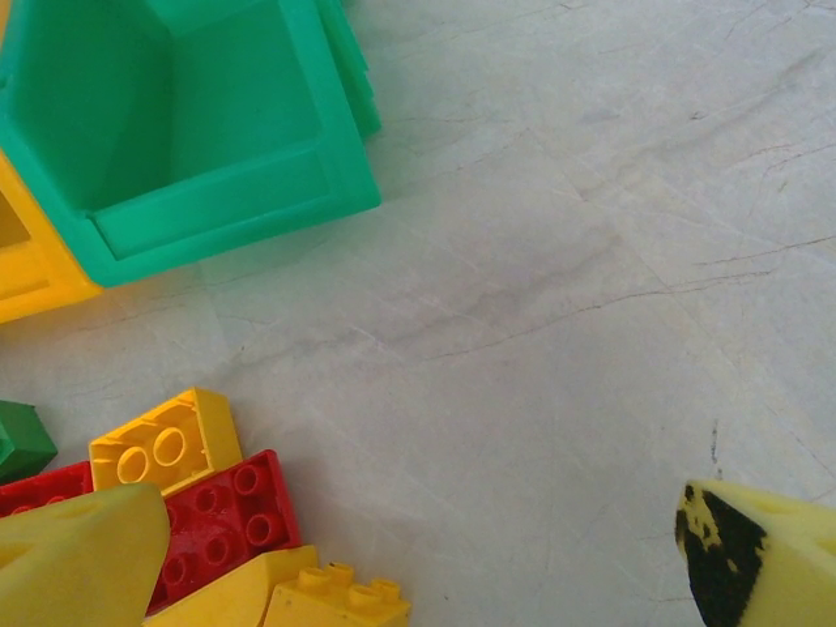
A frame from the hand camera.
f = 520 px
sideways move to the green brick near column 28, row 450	left: 160 mm
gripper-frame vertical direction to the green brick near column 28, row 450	down
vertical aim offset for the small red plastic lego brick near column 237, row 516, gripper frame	down: 59 mm
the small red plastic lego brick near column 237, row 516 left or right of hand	left
